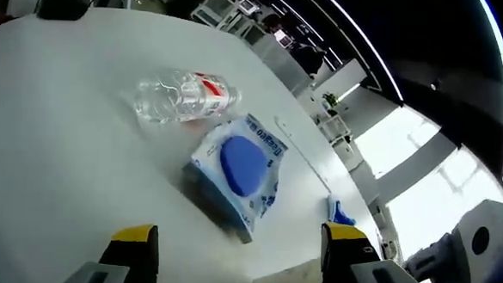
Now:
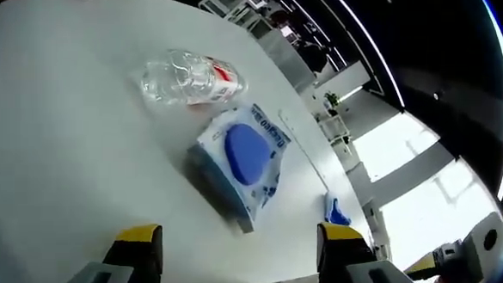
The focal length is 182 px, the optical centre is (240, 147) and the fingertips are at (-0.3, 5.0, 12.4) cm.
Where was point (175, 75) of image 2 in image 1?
[167, 94]
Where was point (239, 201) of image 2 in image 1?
[236, 214]
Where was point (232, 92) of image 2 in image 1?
[224, 106]
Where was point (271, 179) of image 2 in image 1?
[269, 188]
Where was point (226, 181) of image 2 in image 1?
[222, 196]
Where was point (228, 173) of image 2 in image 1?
[224, 187]
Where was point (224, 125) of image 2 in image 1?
[219, 138]
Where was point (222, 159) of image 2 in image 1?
[218, 173]
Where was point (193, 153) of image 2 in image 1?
[188, 170]
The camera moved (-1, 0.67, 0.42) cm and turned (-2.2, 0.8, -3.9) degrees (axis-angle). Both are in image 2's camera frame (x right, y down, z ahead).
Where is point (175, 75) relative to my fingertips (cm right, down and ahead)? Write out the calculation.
In image 1: (167, 94)
Lens distortion: too large to triangulate
Estimated depth ~ 15.8 cm
Right of the camera ~ -6.2 cm
Down from the camera ~ -6.9 cm
Offset = (right, down, depth) - fingertips = (-6.2, -6.9, 15.8) - (-0.3, 5.0, 12.4) = (-5.9, -11.9, 3.4) cm
If I closed now, would that point be between the fingertips? no
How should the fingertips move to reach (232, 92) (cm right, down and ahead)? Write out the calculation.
In image 1: (224, 106)
Lens distortion: small
With the camera's turn undone = (224, 106) rotated by (2.2, -0.8, 3.9) degrees = (224, 97)
Disparity in x = 224 - 232 = -8 px, too small to triangulate
Estimated depth ~ 23.4 cm
Right of the camera ~ -1.0 cm
Down from the camera ~ -7.3 cm
Offset = (right, down, depth) - fingertips = (-1.0, -7.3, 23.4) - (-0.3, 5.0, 12.4) = (-0.7, -12.3, 11.0) cm
If I closed now, would that point be between the fingertips? no
